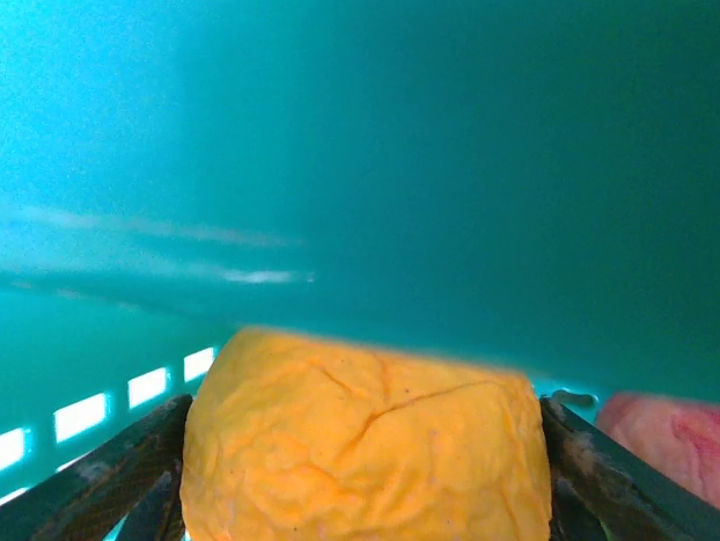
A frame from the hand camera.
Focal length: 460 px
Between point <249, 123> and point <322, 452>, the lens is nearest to point <322, 452>.
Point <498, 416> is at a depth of 75 millimetres.
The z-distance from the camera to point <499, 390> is 79 millimetres.
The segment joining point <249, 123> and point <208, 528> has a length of 95 millimetres.
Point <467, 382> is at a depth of 79 millimetres.
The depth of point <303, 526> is 64 millimetres.
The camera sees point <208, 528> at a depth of 74 millimetres.
